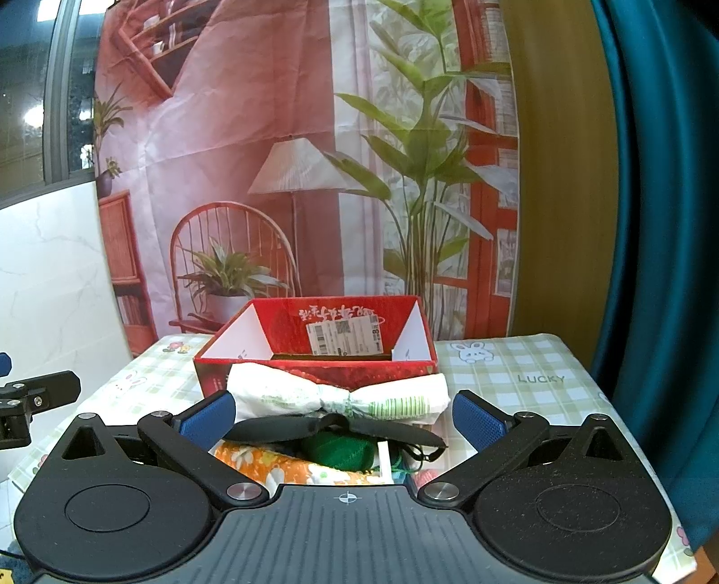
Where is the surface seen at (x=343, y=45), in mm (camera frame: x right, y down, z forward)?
(0, -591, 571)

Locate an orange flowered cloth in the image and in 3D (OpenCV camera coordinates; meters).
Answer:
(256, 458), at (-0.082, 0.137, 0.287)

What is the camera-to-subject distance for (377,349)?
618 millimetres

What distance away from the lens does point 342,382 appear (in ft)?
1.269

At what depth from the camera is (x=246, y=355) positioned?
0.552 metres

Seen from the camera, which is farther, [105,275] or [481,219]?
[105,275]

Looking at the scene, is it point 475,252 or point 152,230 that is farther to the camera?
point 152,230

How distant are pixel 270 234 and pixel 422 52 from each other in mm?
560

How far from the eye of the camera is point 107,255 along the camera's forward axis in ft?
3.163

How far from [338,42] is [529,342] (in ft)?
2.578

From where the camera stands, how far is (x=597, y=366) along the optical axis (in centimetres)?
59.0

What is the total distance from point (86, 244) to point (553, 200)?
148.8cm

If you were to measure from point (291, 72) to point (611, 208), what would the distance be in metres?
0.797

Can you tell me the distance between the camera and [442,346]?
0.685m

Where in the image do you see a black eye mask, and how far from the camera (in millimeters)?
(292, 427), 297 millimeters

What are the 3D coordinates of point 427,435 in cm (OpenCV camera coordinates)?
(8.0, 11.7, 29.8)

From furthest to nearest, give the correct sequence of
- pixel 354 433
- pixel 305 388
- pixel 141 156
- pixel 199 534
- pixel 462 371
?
pixel 141 156, pixel 462 371, pixel 305 388, pixel 354 433, pixel 199 534

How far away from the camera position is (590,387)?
1.515 feet

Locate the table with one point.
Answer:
(517,382)

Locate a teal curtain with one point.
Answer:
[651, 225]

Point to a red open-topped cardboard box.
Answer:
[314, 360]

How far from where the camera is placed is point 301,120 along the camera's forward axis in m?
0.665
